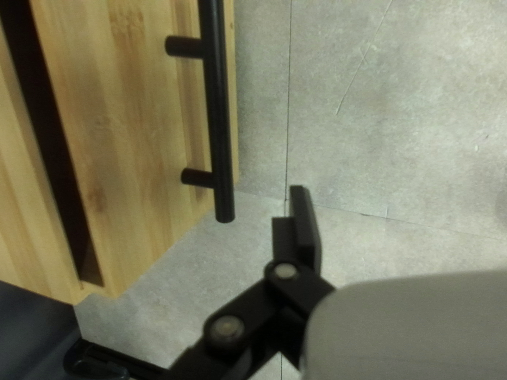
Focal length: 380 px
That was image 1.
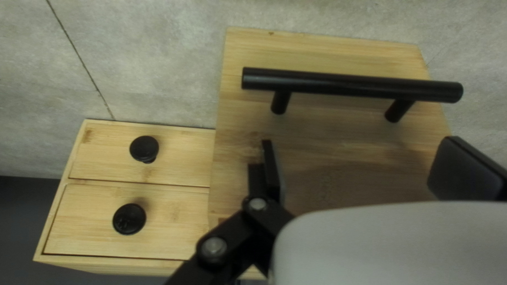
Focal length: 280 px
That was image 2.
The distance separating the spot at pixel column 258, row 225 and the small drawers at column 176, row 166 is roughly 0.254 m.
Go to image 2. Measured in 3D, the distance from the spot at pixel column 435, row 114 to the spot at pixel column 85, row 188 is 0.338 m.
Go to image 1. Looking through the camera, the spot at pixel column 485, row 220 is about 0.254 m away.
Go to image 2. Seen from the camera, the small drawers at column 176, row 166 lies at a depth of 0.336 m.
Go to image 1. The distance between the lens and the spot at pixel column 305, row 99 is 0.270 m.
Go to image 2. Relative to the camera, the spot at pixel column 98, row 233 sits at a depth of 0.291 m.
